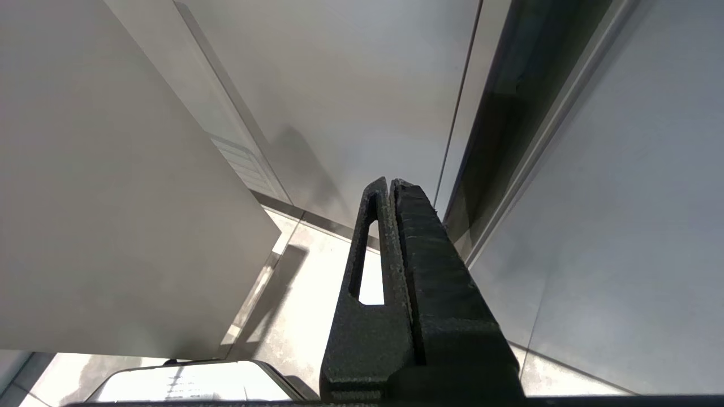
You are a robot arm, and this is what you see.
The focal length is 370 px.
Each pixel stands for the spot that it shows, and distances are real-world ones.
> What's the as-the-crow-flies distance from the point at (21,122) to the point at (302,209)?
Roughly 55.1 cm in a straight line.
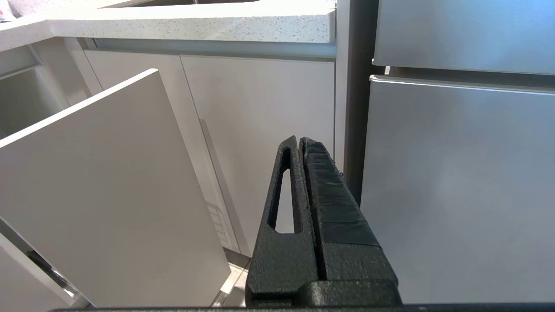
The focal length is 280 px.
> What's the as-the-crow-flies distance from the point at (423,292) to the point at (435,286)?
Roughly 3.0 cm in a straight line.
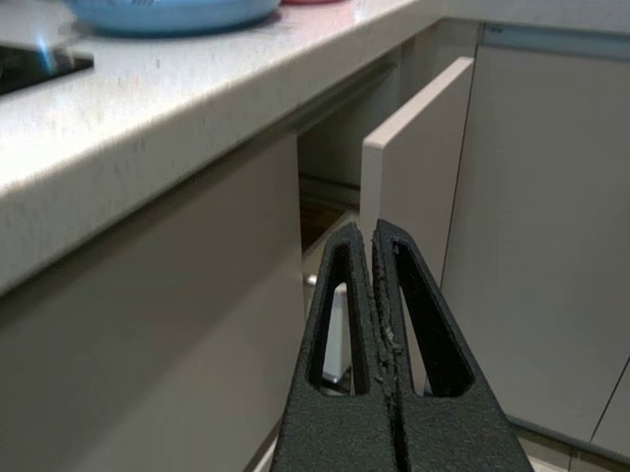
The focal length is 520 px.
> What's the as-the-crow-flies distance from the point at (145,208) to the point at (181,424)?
Roughly 19.2 cm in a straight line.
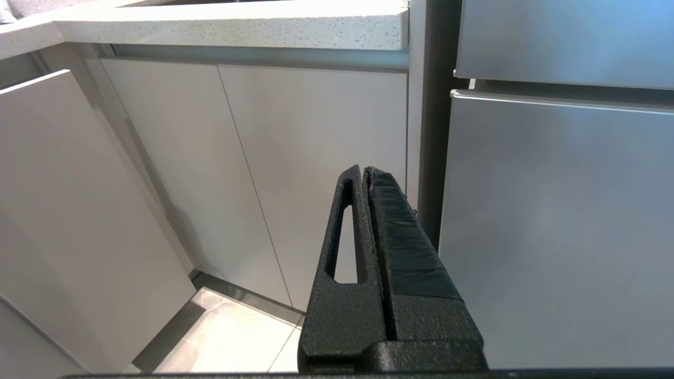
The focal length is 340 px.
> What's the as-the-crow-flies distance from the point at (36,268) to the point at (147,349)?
Roughly 45.8 cm in a straight line.
